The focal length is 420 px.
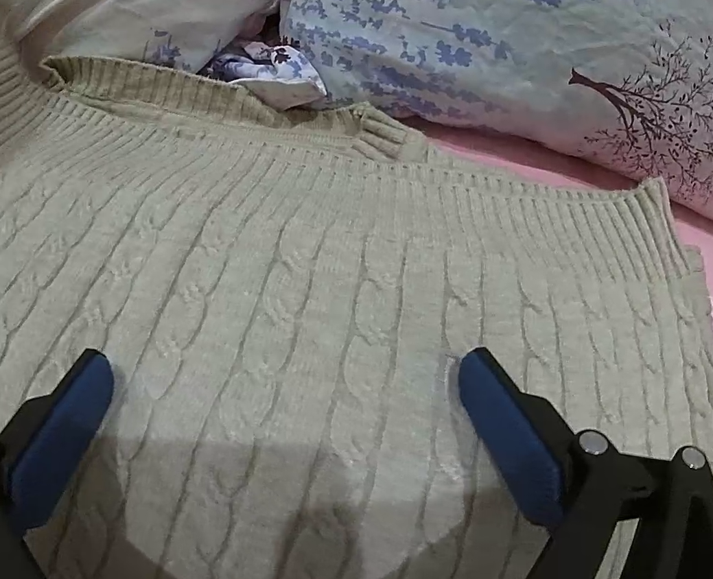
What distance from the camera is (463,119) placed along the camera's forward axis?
19.3 centimetres

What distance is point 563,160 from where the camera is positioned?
8.13 inches

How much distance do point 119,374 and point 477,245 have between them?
0.407 feet

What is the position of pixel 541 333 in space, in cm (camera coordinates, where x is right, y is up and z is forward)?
(6.0, -1.5, 12.6)

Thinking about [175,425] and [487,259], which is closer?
[175,425]

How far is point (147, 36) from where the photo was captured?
16.6 cm

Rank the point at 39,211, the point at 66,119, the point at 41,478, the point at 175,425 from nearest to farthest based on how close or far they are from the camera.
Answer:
1. the point at 41,478
2. the point at 175,425
3. the point at 39,211
4. the point at 66,119

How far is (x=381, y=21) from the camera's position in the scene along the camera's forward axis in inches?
6.53

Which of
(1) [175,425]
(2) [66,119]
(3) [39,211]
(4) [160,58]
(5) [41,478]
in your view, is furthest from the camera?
(4) [160,58]

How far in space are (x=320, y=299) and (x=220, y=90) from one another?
0.434ft

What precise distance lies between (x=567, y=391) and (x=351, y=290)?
73mm

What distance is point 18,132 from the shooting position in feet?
0.452

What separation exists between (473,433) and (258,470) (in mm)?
55

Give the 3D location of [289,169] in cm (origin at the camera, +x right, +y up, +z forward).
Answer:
(-2.7, 4.9, 16.7)

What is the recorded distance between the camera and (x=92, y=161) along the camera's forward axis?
144mm

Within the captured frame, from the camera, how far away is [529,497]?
0.078 meters

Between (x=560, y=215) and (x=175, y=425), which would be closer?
(x=175, y=425)

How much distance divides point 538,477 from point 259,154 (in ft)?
0.525

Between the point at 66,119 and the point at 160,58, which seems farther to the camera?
the point at 160,58

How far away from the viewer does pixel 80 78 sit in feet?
0.549

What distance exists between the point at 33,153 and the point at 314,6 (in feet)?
0.498

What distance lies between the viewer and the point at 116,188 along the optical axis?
136 mm

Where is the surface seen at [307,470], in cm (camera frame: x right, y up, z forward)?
(-1.0, -4.4, 9.4)
